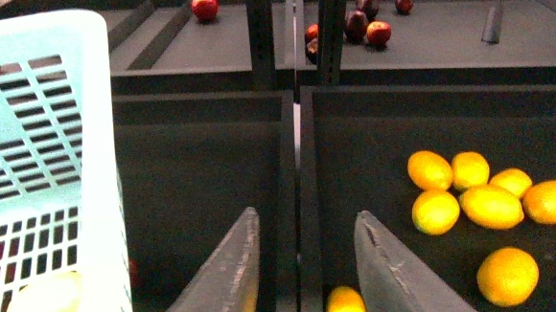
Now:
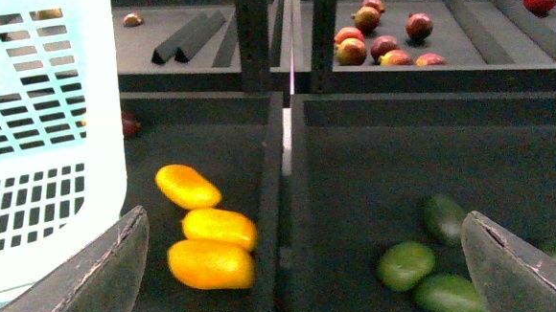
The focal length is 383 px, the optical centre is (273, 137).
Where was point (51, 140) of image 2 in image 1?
[56, 182]
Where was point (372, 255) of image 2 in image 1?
hidden
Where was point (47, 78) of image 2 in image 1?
[49, 123]
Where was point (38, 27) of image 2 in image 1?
[38, 74]
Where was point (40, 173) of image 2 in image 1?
[47, 215]
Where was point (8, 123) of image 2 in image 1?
[12, 169]
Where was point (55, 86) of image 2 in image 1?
[57, 130]
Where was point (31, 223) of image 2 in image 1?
[37, 272]
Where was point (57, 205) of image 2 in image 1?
[65, 250]
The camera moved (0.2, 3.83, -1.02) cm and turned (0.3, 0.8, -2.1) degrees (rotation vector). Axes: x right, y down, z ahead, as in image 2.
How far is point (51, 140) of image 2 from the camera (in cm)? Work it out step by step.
Match in image 1: (56, 182)
Lens distortion: small
Without the rotation = (56, 182) rotated by (-0.3, -0.8, 2.1) degrees = (47, 176)
Parallax in y = 176 - 140 = 36 px
Pixels from centre = 176 - 137 = 39 px
Depth = (focal length × move down - pixels from centre × move ahead) / parallax = (383 × 3.83 - 39 × (-1.02)) / 36 = (1466.89 - (-39.78)) / 36 = 1506.67 / 36 = 41.9 cm
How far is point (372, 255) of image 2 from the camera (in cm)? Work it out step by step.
Match in image 1: hidden, so can't triangulate
Depth ≈ 55.0 cm
